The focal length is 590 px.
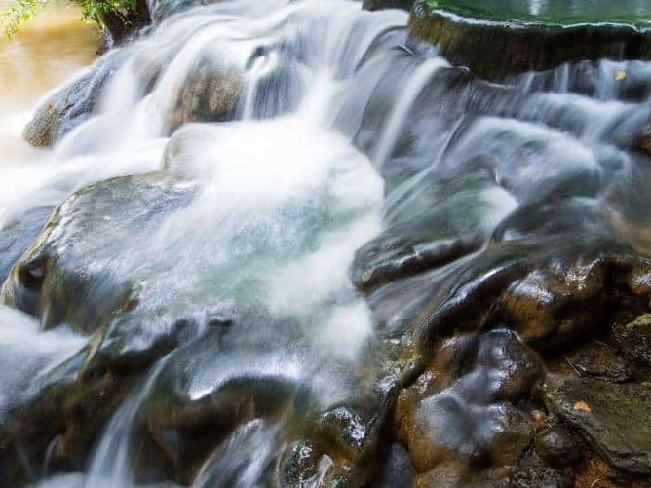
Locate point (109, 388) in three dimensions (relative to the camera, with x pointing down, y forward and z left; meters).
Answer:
(0.87, 3.61, 1.31)

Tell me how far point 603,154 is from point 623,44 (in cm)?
107

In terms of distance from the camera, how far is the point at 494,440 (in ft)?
8.96

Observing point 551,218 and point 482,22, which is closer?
point 551,218

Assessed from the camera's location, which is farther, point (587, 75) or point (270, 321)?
point (587, 75)

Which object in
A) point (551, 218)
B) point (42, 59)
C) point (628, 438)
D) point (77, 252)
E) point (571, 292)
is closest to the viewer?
point (628, 438)

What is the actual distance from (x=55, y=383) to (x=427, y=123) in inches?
142

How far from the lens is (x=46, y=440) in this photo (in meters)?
3.62

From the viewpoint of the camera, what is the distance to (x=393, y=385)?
3017mm

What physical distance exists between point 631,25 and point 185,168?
405 centimetres

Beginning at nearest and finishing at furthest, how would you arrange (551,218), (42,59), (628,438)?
(628,438) → (551,218) → (42,59)

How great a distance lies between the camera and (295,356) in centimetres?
350

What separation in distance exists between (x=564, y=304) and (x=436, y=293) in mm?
701

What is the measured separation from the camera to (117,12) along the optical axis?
33.9 feet

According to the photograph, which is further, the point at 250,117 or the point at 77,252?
the point at 250,117

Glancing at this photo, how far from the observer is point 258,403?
3274mm

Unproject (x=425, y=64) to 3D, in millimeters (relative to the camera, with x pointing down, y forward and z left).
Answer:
(-1679, 5550, -938)

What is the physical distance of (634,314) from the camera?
3065 mm

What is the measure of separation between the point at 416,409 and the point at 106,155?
5643 millimetres

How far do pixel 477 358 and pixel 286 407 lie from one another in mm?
1060

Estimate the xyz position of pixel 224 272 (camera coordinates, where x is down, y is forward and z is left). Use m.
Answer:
(0.21, 4.33, 0.73)

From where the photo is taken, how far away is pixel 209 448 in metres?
3.26

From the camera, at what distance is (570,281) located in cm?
312
